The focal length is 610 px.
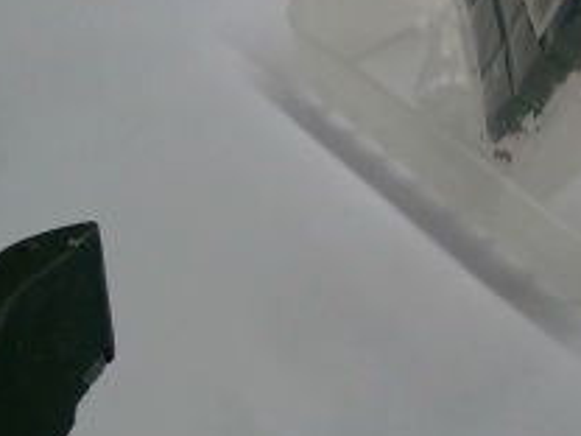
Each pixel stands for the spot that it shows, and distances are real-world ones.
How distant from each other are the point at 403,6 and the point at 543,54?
166mm

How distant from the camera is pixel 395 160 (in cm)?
31.8

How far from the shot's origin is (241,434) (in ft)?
0.784

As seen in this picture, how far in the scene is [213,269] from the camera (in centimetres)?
28.9

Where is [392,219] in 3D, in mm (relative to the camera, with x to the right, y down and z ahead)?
(51, 1, 299)

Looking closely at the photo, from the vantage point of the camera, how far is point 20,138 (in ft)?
1.162

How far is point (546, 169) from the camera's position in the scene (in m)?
0.293

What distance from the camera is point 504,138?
0.287 metres

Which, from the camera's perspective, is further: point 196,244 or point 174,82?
point 174,82

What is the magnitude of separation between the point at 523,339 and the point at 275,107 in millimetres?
191

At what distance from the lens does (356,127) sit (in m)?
0.333

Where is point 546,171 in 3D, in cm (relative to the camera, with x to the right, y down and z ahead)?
(12.9, -2.3, 29.3)

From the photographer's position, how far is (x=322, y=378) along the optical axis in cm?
25.0

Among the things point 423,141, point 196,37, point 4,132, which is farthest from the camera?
point 196,37

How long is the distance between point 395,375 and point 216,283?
91mm

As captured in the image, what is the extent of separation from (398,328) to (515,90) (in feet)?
0.392

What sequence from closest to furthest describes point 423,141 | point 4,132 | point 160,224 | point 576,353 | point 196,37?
point 576,353 → point 423,141 → point 160,224 → point 4,132 → point 196,37

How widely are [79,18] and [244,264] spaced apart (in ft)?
0.794

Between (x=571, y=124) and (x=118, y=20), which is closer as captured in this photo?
(x=571, y=124)

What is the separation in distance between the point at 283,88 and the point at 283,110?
2.1 cm

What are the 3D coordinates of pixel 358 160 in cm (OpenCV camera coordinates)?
(3.8, -3.1, 32.6)

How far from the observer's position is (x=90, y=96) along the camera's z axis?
374 mm
